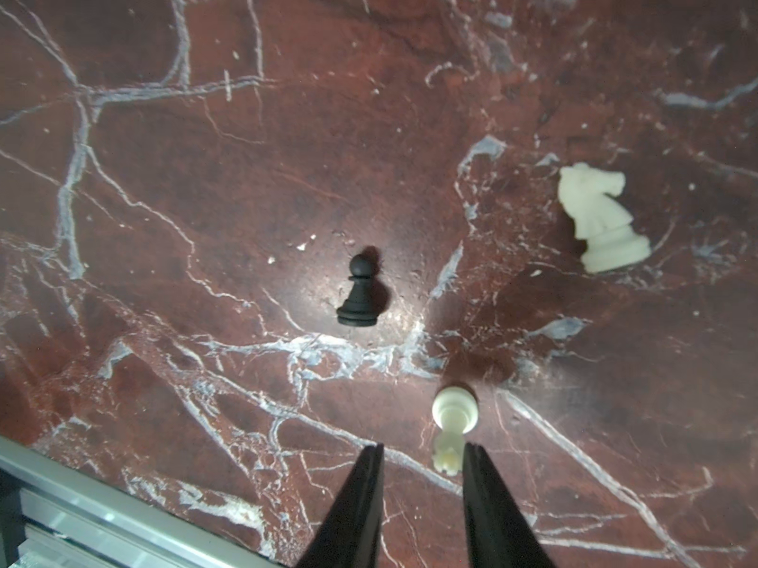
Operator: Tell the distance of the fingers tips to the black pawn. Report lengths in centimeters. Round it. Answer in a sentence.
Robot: The distance from the fingertips to the black pawn is 5 centimetres.
